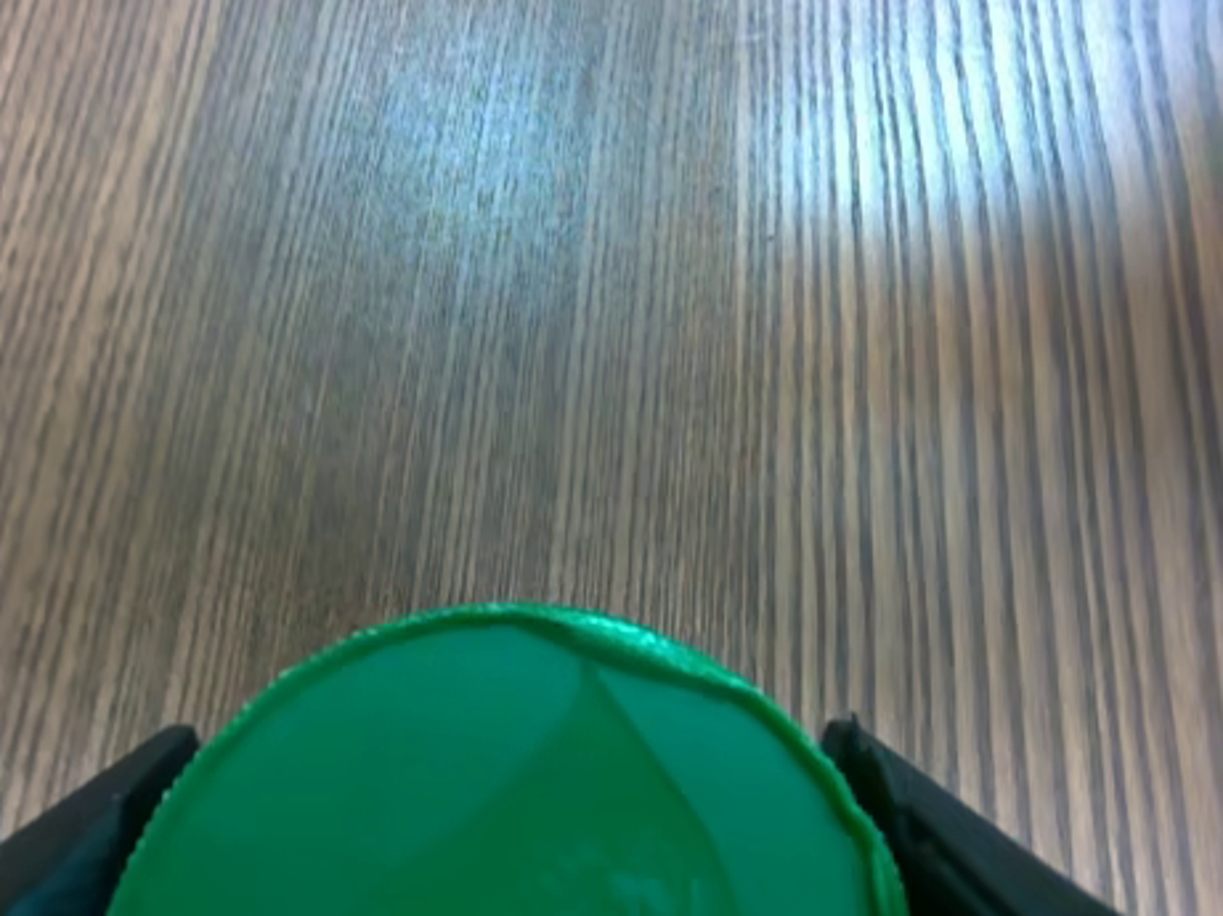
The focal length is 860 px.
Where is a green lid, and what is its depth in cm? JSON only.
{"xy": [508, 773], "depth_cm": 7.0}
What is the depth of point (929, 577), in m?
0.182
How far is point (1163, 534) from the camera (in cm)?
19.7
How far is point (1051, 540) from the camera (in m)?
0.190
